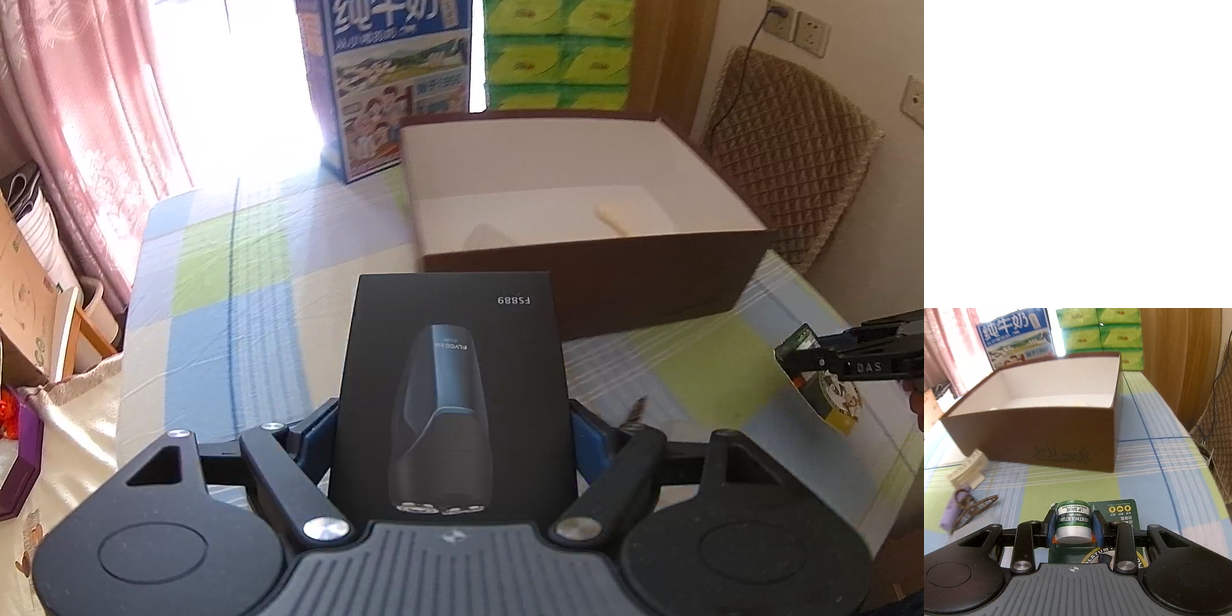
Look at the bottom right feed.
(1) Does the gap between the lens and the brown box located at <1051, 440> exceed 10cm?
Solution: Yes.
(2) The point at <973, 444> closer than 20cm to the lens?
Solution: No.
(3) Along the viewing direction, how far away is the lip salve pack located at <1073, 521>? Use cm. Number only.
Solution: 12.3
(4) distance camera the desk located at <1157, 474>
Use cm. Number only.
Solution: 26.3
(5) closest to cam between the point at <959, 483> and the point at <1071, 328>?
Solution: point at <959, 483>
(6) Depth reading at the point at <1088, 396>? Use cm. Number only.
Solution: 44.2
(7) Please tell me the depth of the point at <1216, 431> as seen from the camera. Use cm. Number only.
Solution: 62.5
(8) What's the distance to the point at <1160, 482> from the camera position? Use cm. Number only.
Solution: 25.3
